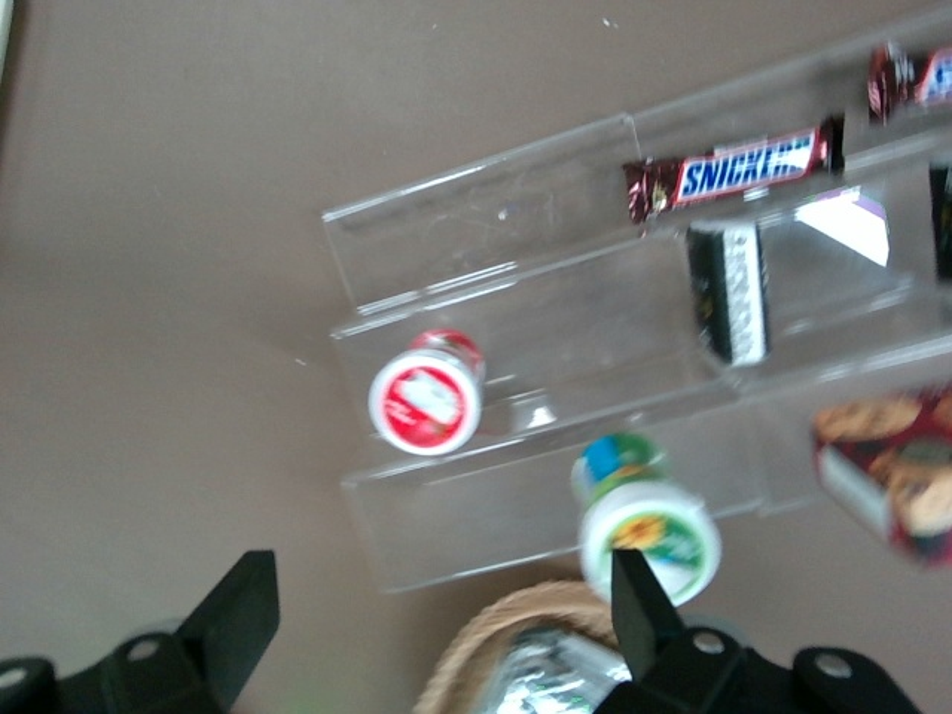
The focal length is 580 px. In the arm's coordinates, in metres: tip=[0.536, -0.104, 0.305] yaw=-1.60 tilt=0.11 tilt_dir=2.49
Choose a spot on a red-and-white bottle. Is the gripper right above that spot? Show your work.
Red-and-white bottle: at (426, 396)
Spot straight below the gripper: (485, 392)
Error right in the image ≈ -0.029 m
Error up in the image ≈ 0.002 m
Image right, in the arm's axes = (cos(yaw), sin(yaw)) = (cos(-1.60), sin(-1.60)) = (-0.029, -1.000)
Image up, in the arm's axes = (-sin(yaw), cos(yaw)) = (1.000, -0.029)
Move = error right × image right + error up × image up = -0.029 × (-0.029, -1.000) + 0.002 × (1.000, -0.029) = (0.003, 0.029) m
New position = tip + move = (0.536, -0.104) + (0.003, 0.029) = (0.539, -0.075) m
Length of the move = √(0.003² + 0.029²) = 0.029 m
Lined up (within 0.02 m)? 0.029 ≥ 0.02, so no
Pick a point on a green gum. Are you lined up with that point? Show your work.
Green gum: at (646, 536)
Spot straight below the gripper: (485, 392)
Error right in the image ≈ 0.072 m
Error up in the image ≈ -0.043 m
Image right, in the arm's axes = (cos(yaw), sin(yaw)) = (cos(-1.60), sin(-1.60)) = (-0.029, -1.000)
Image up, in the arm's axes = (-sin(yaw), cos(yaw)) = (1.000, -0.029)
Move = error right × image right + error up × image up = 0.072 × (-0.029, -1.000) + (-0.043) × (1.000, -0.029) = (-0.045, -0.071) m
New position = tip + move = (0.536, -0.104) + (-0.045, -0.071) = (0.491, -0.175) m
Length of the move = √((-0.045)² + (-0.071)²) = 0.084 m
Lined up (within 0.02 m)? 0.084 ≥ 0.02, so no
